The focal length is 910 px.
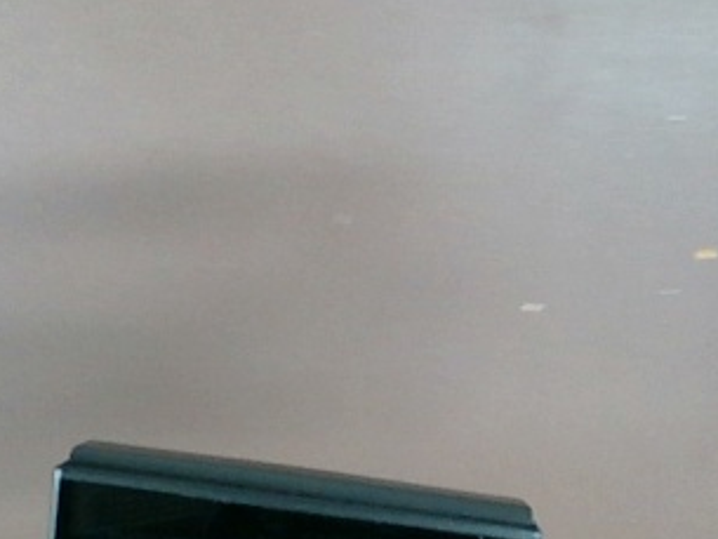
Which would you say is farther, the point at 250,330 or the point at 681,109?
the point at 250,330

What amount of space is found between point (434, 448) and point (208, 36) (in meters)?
0.220

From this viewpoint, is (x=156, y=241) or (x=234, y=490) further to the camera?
(x=156, y=241)

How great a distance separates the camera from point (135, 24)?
41.7 centimetres

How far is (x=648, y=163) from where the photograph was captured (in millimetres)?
415

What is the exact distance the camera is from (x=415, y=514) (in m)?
0.127

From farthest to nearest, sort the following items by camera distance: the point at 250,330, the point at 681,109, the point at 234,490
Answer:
the point at 250,330
the point at 681,109
the point at 234,490

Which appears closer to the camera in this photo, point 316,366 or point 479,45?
point 479,45

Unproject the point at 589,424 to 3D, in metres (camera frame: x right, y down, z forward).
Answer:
(0.111, 0.076, 0.438)

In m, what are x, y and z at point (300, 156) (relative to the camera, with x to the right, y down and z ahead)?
(-0.027, -0.051, 0.423)

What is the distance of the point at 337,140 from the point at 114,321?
0.139 meters

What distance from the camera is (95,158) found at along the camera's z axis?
0.428 metres

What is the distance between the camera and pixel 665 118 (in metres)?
0.412

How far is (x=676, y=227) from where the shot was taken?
0.419 m

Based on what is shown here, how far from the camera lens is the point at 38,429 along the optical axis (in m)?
0.453

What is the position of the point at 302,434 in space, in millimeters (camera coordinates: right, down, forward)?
(-28, 82, 446)

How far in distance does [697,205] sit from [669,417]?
0.330 ft

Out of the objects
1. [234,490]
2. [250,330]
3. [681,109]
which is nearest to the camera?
[234,490]

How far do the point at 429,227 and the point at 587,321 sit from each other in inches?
3.39

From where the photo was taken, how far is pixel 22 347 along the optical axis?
17.55 inches

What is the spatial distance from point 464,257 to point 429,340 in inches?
1.68

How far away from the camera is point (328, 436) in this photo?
1.462 feet

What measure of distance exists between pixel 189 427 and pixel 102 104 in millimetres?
160
